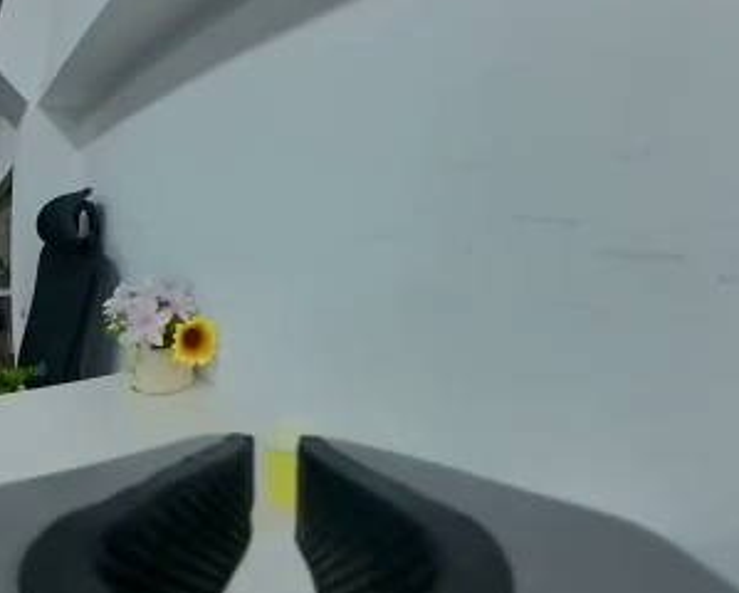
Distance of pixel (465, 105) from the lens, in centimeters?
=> Pixel (465, 105) sits 34.1 cm from the camera.
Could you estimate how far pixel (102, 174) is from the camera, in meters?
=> Measured from the camera, pixel (102, 174) is 0.836 m away.
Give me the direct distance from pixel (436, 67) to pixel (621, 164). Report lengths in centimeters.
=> As the crow flies, pixel (436, 67) to pixel (621, 164) is 19.9 cm.
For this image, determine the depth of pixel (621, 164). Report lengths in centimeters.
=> Pixel (621, 164) is at a depth of 28.2 cm.
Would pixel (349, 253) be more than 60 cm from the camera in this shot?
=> no
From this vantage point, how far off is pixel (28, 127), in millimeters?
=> From the viewpoint of this photo, pixel (28, 127) is 826 mm away.
